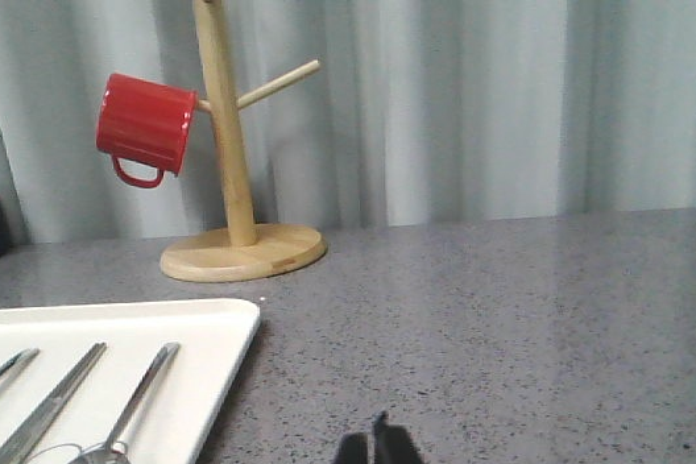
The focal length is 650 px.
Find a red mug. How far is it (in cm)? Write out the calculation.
Location: (144, 117)
Endpoints: (98, 123), (185, 143)
Size in the image = √((185 - 98)² + (143 - 123)²) = 89 px
True size ≈ 6.8 cm
Distance = focal length × true size / size in the image = 650 × 6.8 / 89 = 49.7 cm
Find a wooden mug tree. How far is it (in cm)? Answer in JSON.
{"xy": [240, 251], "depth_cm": 58.1}
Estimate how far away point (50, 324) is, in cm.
46.7
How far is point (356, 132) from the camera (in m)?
0.655
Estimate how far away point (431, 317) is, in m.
0.443
